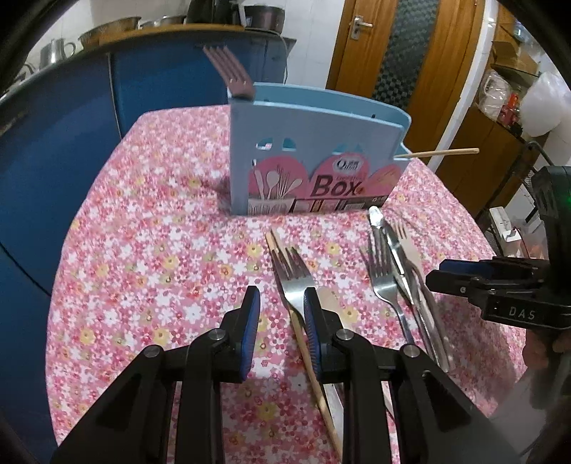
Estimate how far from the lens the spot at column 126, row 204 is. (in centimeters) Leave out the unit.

18.7

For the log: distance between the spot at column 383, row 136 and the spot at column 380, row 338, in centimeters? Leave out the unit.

16.4

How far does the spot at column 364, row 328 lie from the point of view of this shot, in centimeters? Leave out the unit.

14.8

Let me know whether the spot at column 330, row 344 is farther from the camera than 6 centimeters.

yes

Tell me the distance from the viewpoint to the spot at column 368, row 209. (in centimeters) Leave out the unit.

24.4

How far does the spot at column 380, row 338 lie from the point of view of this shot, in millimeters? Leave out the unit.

143

